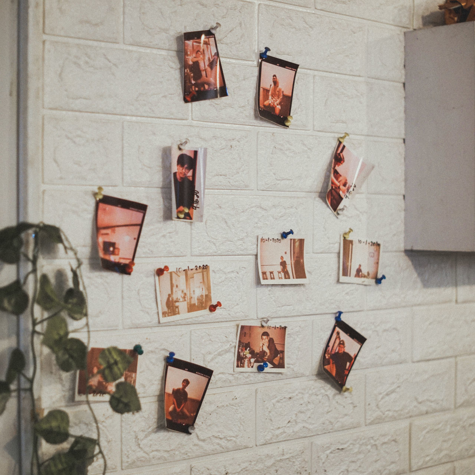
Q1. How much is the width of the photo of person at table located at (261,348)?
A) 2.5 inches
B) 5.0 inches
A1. A) 2.5 inches

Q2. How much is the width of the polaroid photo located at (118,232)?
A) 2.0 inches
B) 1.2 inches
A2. A) 2.0 inches

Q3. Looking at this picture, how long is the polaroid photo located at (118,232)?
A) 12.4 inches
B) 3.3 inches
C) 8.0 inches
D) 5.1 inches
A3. B) 3.3 inches

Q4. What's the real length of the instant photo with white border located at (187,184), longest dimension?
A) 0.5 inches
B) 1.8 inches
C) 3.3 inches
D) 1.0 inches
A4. C) 3.3 inches

